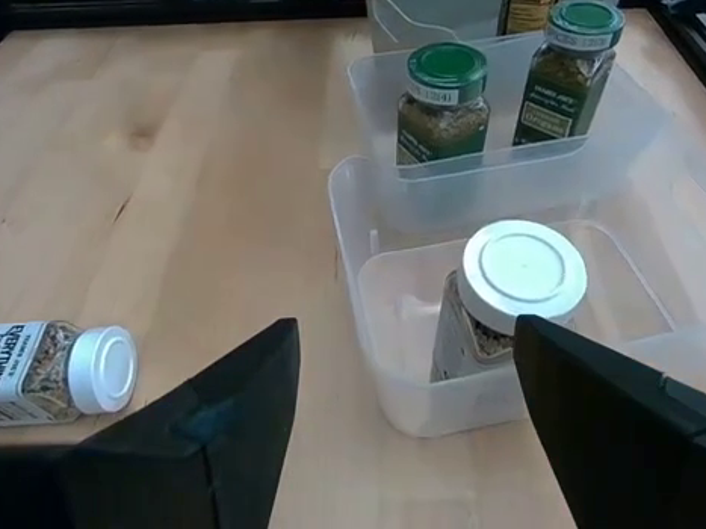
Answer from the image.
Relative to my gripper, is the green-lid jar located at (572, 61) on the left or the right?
Confirmed: right.
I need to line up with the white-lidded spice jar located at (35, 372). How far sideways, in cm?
17 centimeters to the left, roughly.
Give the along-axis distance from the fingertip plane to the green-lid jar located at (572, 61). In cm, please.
About 23 centimeters along the axis.
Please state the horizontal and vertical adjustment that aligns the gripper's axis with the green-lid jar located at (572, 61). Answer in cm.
The gripper should go 12 centimeters to the right and 6 centimeters up.
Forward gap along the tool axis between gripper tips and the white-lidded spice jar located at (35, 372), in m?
Looks like 0.11 meters.
